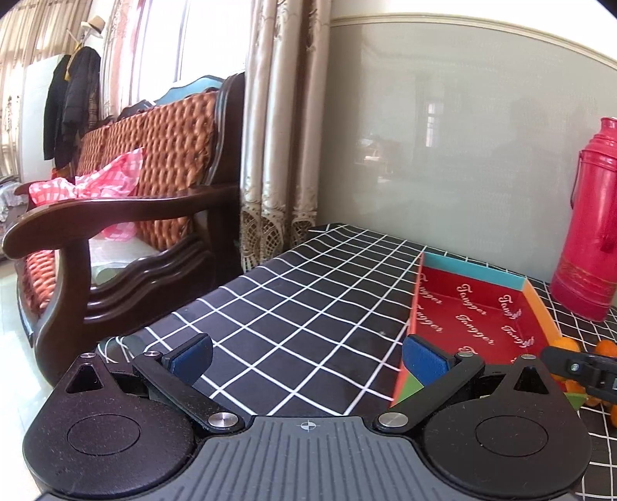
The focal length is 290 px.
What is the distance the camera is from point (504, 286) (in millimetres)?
336

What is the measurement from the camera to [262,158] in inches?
24.36

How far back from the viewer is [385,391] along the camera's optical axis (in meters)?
0.22

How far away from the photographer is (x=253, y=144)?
614 millimetres

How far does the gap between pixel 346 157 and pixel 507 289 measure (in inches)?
19.09

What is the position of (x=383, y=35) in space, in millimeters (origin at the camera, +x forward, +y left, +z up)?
(541, -179, 526)

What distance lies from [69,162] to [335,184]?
2004mm

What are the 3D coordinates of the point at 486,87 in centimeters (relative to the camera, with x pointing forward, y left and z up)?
(45.9, -37.6, 35.4)

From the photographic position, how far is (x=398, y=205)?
2.106 ft

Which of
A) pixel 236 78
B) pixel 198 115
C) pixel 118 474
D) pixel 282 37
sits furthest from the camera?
pixel 198 115

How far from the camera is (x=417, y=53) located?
0.52 m

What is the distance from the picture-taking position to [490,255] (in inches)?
21.40

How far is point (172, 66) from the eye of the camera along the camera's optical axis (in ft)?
3.64

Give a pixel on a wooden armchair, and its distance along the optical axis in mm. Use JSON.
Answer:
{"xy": [127, 215], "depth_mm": 476}

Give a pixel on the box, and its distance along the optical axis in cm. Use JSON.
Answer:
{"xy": [475, 313], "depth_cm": 34.2}

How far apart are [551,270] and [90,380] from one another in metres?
0.72

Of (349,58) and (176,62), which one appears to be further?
(176,62)

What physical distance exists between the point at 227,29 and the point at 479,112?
0.99m

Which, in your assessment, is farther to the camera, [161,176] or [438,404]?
[161,176]
